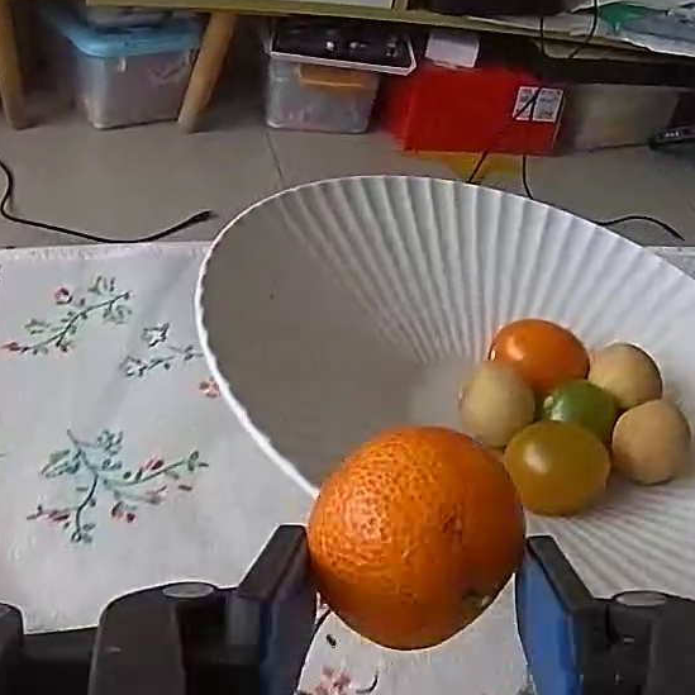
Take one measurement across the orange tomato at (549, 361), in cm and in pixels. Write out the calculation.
Actual size ≈ 2.9 cm
Edge pixels: (504, 327), (574, 380)
Size in the image = sqrt((574 - 504)^2 + (380 - 327)^2) = 88 px
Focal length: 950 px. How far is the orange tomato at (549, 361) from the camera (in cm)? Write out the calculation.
Depth = focal length * actual size / size in the image = 950 * 2.9 / 88 = 31.3 cm
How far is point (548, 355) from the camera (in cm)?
30.7
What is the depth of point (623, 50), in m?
1.224
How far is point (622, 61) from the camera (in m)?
1.258
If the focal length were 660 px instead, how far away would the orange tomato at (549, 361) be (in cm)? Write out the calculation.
Depth = focal length * actual size / size in the image = 660 * 2.9 / 88 = 21.8 cm
